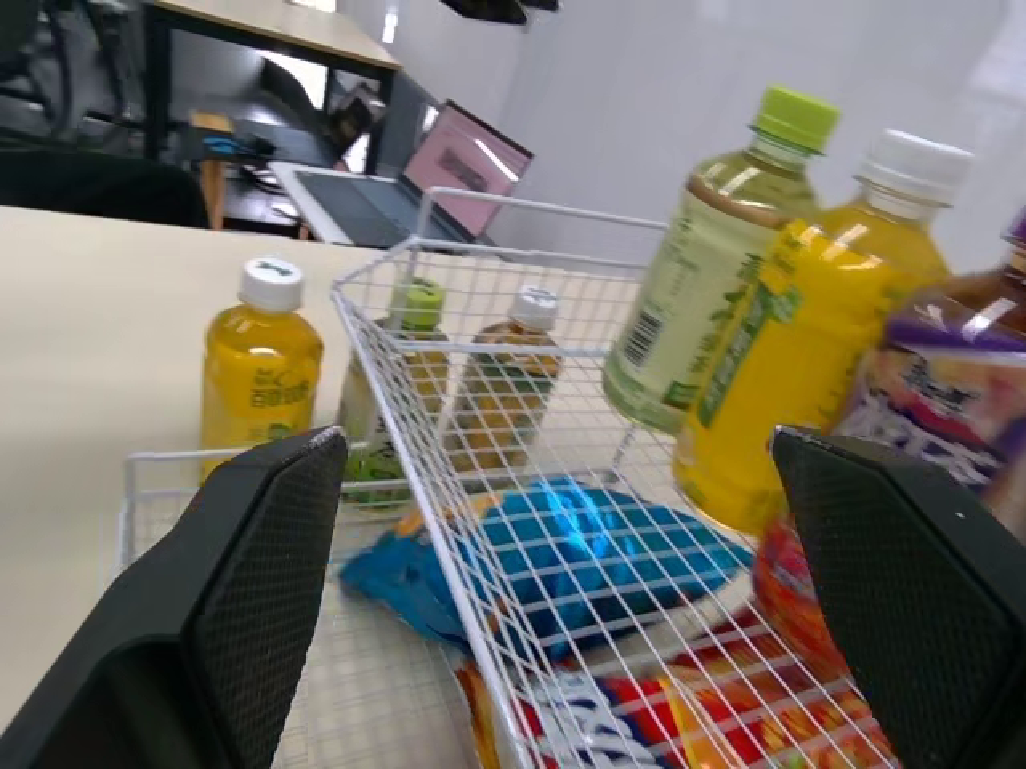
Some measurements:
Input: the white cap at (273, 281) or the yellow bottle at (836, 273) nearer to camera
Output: yellow bottle
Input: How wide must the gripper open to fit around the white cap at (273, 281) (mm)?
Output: 28
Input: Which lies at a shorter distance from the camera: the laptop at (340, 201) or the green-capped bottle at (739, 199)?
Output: green-capped bottle
